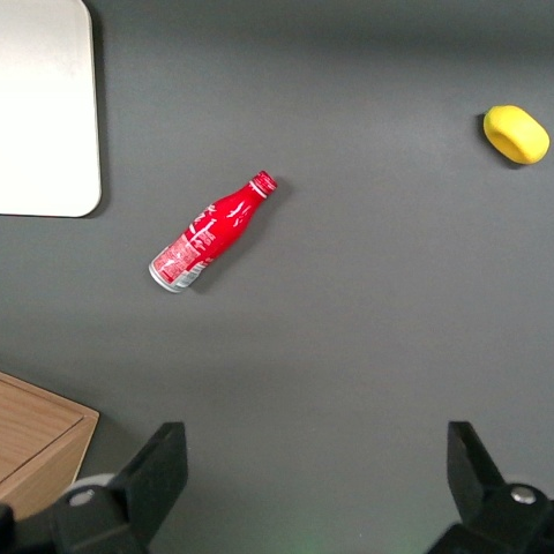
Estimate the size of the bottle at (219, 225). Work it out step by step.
Real span: about 18.7 cm
Endpoints: (160, 285), (269, 175)
Span in the image = sqrt((269 - 160)^2 + (285 - 175)^2) = 155 px
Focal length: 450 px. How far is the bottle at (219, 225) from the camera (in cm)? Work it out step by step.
Depth = focal length * real span / span in the image = 450 * 18.7 / 155 = 54.3 cm
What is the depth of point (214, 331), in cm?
60.1
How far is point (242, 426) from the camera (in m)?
0.62
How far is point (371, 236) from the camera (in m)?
0.58
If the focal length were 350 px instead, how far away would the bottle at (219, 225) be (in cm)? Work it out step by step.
Depth = focal length * real span / span in the image = 350 * 18.7 / 155 = 42.2 cm
